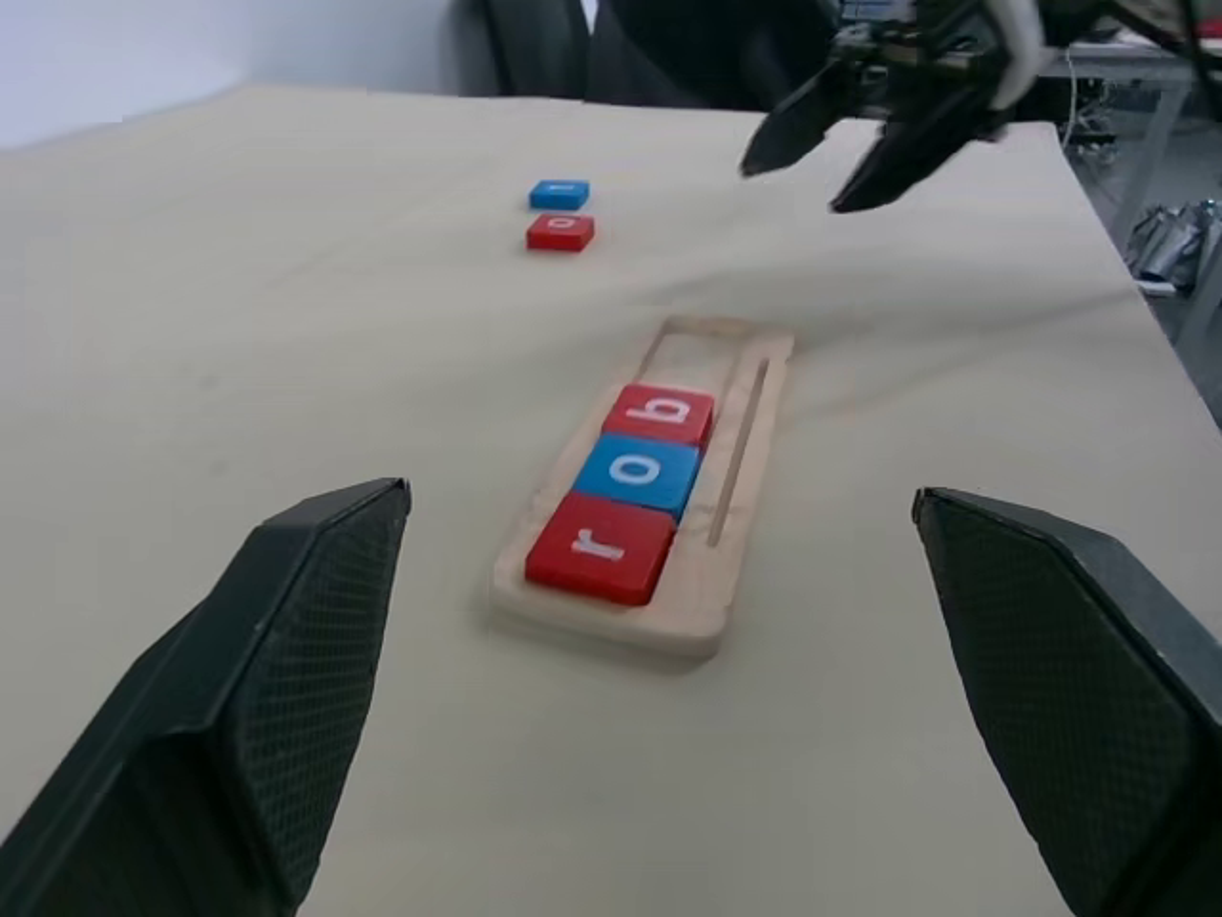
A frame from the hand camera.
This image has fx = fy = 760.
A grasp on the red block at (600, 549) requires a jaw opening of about 3 centimeters.
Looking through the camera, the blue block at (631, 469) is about 21 centimeters away.
